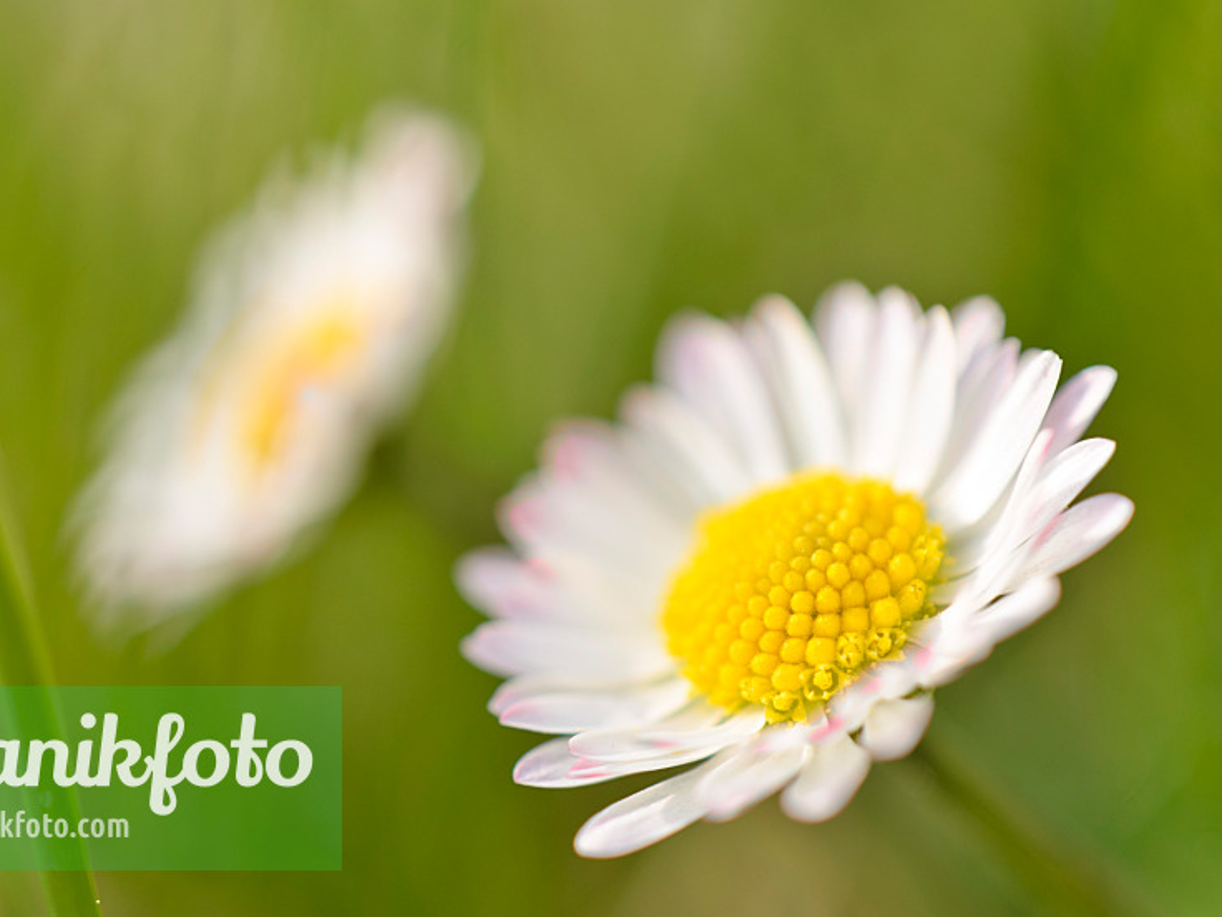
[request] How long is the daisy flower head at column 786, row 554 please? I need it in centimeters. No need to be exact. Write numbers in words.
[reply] Two centimetres.
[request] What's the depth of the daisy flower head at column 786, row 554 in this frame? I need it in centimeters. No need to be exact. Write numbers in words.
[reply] Four centimetres.
